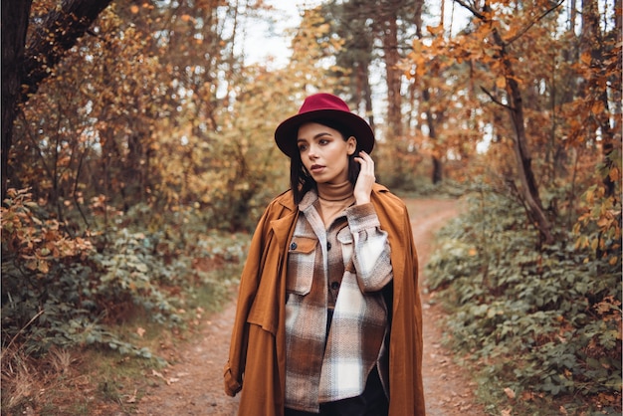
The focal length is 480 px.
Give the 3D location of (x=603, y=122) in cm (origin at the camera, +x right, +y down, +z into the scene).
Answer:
(316, -92, 521)

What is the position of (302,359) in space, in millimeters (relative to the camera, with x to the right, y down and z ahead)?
(-44, 710, 2252)

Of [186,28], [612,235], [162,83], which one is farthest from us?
[186,28]

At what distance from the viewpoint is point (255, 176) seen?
10367mm

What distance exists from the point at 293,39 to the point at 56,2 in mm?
4920

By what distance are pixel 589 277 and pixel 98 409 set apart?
4868 mm

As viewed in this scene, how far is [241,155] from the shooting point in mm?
9891

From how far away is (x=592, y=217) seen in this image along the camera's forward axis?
396cm

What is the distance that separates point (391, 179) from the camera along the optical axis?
2008cm

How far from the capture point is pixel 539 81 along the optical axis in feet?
23.9

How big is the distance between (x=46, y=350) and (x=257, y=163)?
6.56 m

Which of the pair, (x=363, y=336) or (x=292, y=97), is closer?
(x=363, y=336)

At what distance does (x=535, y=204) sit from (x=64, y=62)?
18.8ft

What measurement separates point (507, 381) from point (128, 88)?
507cm

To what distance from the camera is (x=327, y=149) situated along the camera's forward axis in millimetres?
2373

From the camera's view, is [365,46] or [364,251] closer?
[364,251]

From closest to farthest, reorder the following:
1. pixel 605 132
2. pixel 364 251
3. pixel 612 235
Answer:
1. pixel 364 251
2. pixel 612 235
3. pixel 605 132

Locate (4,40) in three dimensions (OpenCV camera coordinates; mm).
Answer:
(-2474, -1351, 3877)

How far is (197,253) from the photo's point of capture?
8.00 m

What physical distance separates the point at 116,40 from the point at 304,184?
147 inches

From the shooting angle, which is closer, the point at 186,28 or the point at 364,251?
the point at 364,251

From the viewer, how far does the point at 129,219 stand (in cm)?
693

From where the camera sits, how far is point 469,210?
33.3 ft
